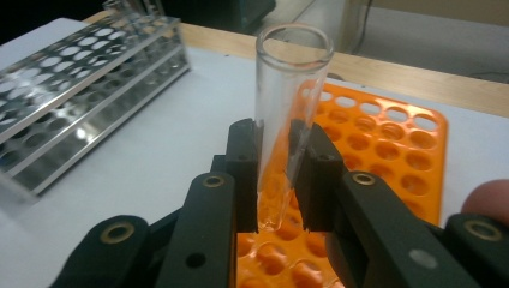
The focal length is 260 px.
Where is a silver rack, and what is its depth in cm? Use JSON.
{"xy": [75, 89], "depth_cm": 24.2}
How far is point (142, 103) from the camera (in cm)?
31.8
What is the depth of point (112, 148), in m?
0.286
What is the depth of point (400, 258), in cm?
4.9
